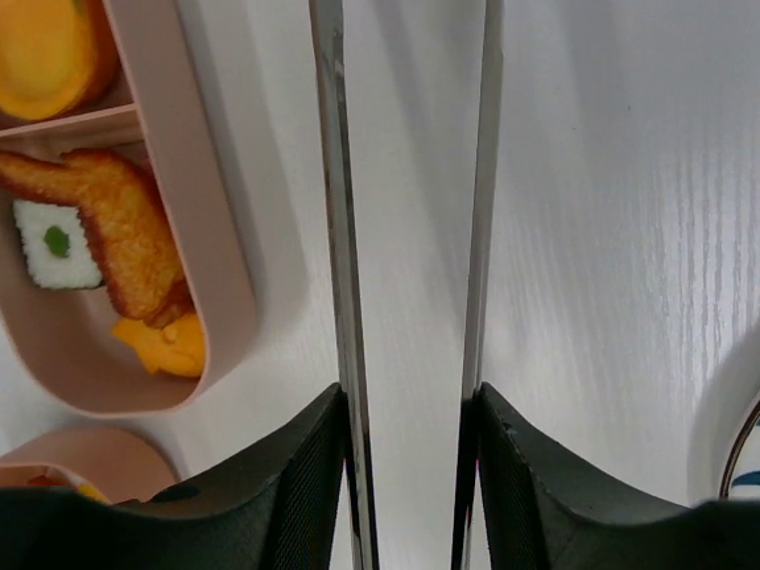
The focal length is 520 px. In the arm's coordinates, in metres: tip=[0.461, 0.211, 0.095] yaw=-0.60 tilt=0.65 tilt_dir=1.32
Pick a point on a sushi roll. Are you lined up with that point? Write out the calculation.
Sushi roll: pixel (60, 263)
Where the gripper would land if it went straight down: (455, 324)
Error right in the picture ≈ -0.170 m
Error up in the picture ≈ 0.022 m
Picture right, in the arm's axes = (cos(yaw), sin(yaw)) = (cos(-0.60), sin(-0.60)) = (0.825, -0.565)
Picture up, in the arm's axes = (-sin(yaw), cos(yaw)) = (0.565, 0.825)
Move = error right × picture right + error up × picture up = -0.170 × (0.825, -0.565) + 0.022 × (0.565, 0.825) = (-0.128, 0.114) m
New position = tip + move = (0.461, 0.211) + (-0.128, 0.114) = (0.333, 0.325) m
Distance to move = √((-0.128)² + 0.114²) = 0.171 m
Lined up (within 0.02 m)? 0.171 ≥ 0.02, so no
